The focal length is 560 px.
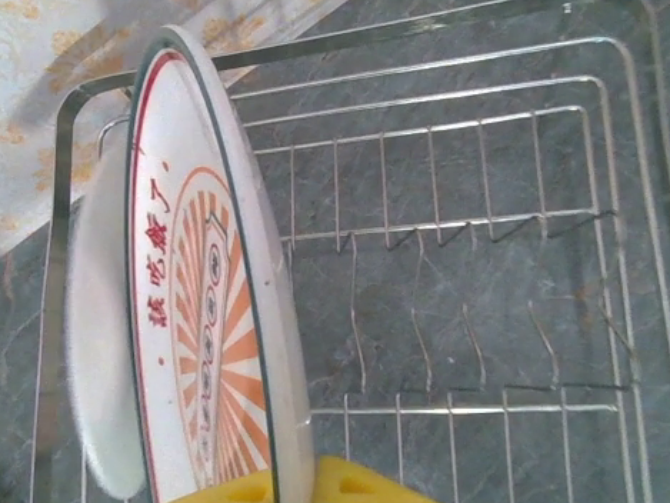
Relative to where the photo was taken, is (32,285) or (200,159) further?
(32,285)

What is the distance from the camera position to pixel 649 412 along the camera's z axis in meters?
0.319

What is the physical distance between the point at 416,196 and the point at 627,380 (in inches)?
6.54

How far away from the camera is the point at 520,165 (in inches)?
14.26

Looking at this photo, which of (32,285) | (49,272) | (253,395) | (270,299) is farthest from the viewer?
(32,285)

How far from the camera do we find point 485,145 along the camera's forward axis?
1.214 ft

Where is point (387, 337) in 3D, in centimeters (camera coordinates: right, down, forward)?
(3.3, 5.6, 35.8)

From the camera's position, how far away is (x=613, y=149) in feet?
1.147

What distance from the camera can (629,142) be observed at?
0.352 m

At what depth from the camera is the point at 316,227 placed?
38.4 centimetres

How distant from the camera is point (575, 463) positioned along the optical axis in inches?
12.64

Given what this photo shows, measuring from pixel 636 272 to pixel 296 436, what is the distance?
12.58 inches

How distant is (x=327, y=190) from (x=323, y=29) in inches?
4.81

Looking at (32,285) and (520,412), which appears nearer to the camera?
(520,412)

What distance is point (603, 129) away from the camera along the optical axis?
356mm

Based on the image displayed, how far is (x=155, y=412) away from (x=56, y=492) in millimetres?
257

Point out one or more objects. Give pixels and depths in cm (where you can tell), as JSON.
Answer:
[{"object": "orange-patterned plate", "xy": [203, 355], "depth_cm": 17.1}, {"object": "prongs", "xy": [422, 342], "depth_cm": 35.2}, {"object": "pale plate", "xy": [99, 355]}]

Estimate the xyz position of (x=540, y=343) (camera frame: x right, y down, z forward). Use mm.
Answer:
(122, 55, 338)
